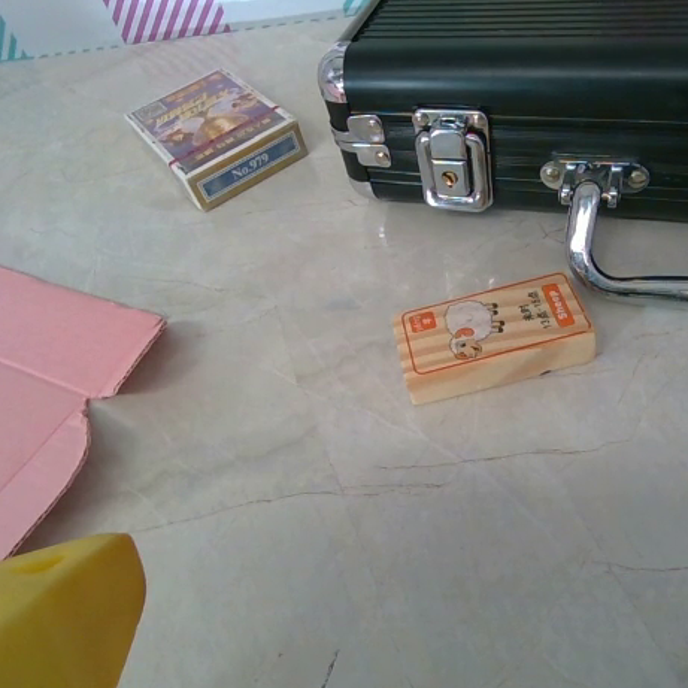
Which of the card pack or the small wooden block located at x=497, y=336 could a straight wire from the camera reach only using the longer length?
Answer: The card pack
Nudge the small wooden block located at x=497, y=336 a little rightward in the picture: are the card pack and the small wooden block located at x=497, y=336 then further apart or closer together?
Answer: Further apart
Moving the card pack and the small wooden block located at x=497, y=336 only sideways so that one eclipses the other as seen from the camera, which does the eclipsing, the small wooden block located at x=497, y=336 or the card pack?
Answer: The small wooden block
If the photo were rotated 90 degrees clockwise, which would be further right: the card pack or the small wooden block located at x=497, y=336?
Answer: The card pack
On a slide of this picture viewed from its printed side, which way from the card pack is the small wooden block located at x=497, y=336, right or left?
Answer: Right
